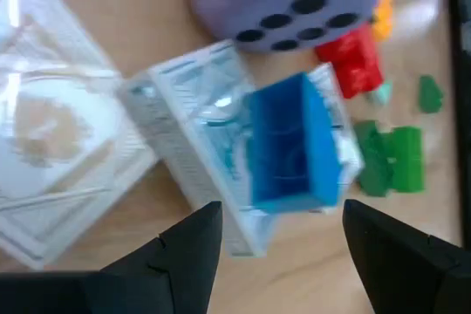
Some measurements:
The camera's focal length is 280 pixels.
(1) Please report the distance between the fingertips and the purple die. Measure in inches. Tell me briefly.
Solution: About 3.7 inches from the purple die.
